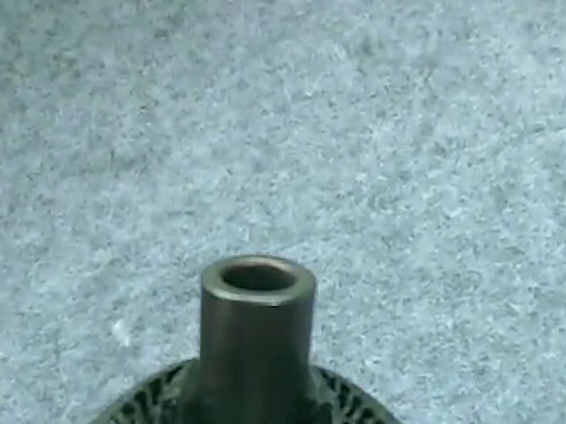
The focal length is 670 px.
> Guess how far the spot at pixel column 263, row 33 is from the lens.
25.2 cm
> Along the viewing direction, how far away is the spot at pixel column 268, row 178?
22.6 cm
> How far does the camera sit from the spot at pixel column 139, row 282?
21.5 cm
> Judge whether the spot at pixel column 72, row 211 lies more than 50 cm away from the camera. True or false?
False
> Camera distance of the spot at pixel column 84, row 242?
22.3 cm
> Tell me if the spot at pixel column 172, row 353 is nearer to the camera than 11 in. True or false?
True
